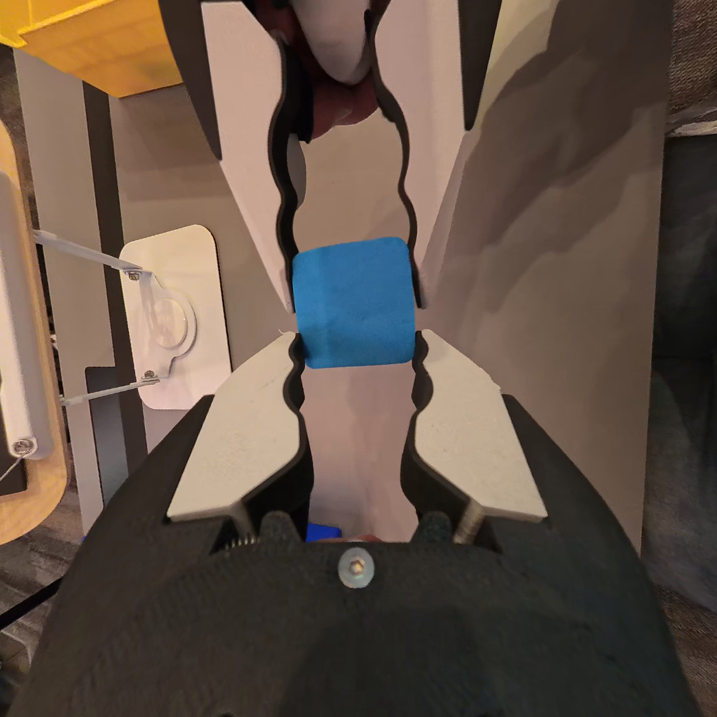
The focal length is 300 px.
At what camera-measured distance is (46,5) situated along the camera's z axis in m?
0.316

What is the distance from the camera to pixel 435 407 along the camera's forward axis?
0.085m

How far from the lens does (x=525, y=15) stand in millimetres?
233

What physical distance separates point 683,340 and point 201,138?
0.531m

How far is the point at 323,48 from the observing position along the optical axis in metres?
0.114

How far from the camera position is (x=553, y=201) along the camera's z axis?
24.1 cm

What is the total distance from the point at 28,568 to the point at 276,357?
315.4 centimetres

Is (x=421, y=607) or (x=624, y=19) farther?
(x=624, y=19)

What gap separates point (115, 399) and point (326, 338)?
1.577 ft

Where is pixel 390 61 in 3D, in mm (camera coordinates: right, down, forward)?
(10, -92, 93)

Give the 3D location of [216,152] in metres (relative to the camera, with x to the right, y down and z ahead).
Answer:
(-0.052, -0.074, 0.109)

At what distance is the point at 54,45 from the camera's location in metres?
0.293

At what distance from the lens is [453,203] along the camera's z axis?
11.2 centimetres

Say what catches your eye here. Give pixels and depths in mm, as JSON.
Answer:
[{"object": "yellow bin", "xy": [89, 43], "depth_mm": 289}, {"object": "blue foam block", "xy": [353, 302], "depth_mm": 124}]

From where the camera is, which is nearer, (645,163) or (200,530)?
(200,530)

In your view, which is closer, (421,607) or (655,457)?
(421,607)

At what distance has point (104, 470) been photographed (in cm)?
48.0

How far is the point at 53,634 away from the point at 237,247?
36.0 cm
